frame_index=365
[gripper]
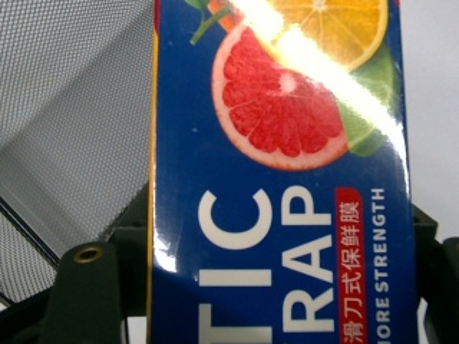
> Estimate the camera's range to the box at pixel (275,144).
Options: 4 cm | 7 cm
7 cm
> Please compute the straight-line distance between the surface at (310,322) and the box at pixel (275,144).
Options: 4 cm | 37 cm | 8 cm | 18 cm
4 cm
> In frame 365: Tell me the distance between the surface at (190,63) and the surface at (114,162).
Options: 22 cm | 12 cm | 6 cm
22 cm
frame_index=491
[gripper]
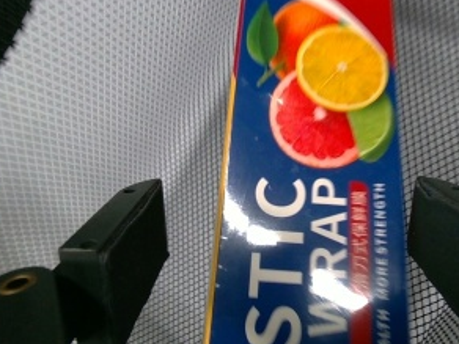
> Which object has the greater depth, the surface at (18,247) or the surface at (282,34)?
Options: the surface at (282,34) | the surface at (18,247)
the surface at (18,247)
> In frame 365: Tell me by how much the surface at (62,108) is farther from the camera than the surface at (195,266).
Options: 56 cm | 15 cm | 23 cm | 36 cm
23 cm
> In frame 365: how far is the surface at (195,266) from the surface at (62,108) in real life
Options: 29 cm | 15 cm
29 cm
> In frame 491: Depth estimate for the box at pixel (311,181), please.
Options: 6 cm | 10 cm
10 cm
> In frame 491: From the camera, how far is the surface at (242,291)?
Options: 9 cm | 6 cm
9 cm
